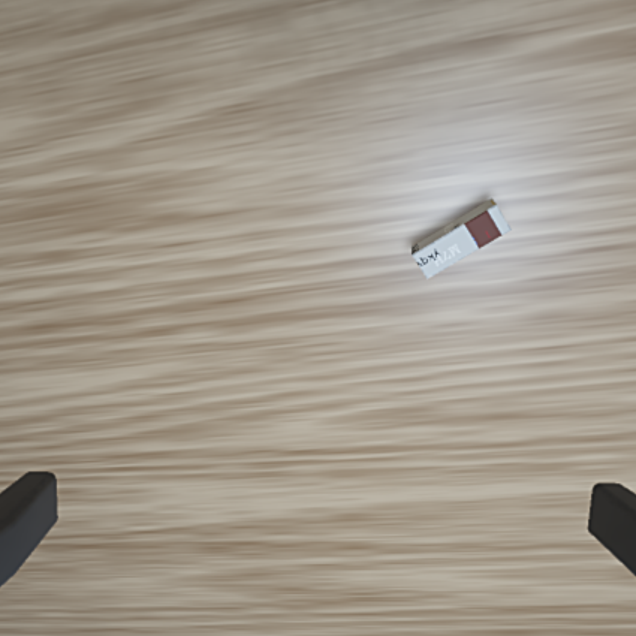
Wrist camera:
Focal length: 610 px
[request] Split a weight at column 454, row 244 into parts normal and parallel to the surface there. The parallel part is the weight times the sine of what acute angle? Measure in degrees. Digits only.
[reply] 0
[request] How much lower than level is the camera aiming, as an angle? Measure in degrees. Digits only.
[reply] 68
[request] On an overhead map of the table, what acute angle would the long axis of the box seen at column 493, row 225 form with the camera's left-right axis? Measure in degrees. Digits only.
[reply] 34
